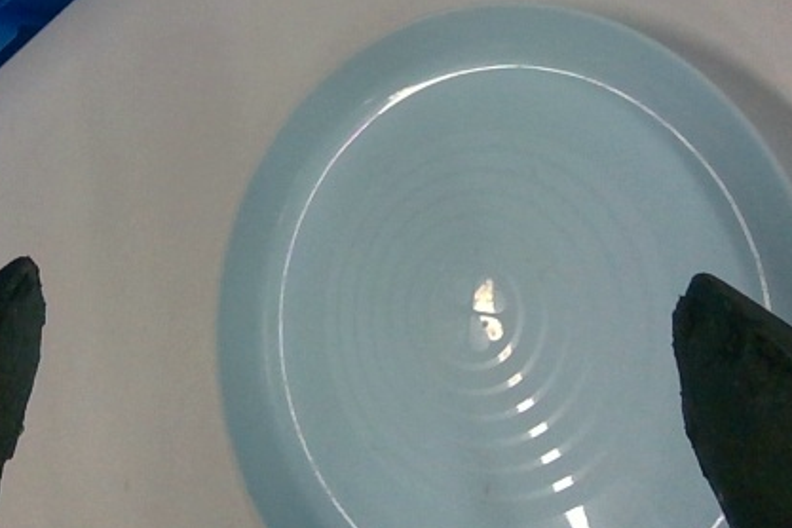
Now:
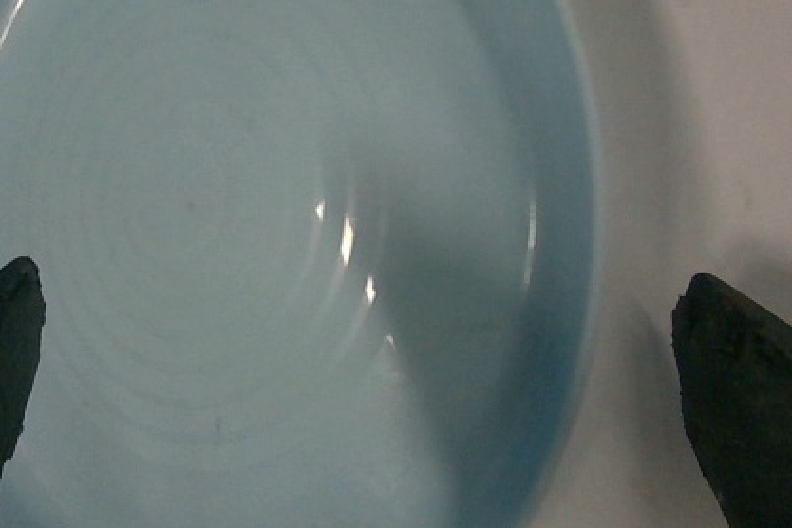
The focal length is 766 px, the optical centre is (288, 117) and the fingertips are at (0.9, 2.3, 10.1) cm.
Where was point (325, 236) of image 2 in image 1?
[594, 371]
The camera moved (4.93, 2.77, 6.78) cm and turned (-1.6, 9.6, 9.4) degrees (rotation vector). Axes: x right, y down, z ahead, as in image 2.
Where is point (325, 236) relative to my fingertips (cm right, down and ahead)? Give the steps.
Match in image 1: (594, 371)
Lens distortion: small
With the camera's turn undone = (594, 371) rotated by (1.6, -9.6, -9.4) degrees = (485, 295)
Shift in x = 485 − 325 = 160 px
Pixels from centre = 485 − 288 = 197 px
Depth = (focal length × move right − pixels from centre × move ahead) ÷ shift = (766 × 4.93 − 197 × 6.78) ÷ 160 = (3776.38 − 1335.66) ÷ 160 = 2440.72 ÷ 160 = 15.3 cm
Right of the camera = (x − centre x) × depth ÷ focal length = (325 − 288) × 15.3 ÷ 766 = 0.7 cm
Down from the camera = (y − centre y) × depth ÷ focal length = (236 − 117) × 15.3 ÷ 766 = 2.4 cm
Offset = (right, down, depth) − fingertips = (0.7, 2.4, 15.3) − (0.9, 2.3, 10.1) = (-0.2, 0.1, 5.2) cm
Between the fingers? no
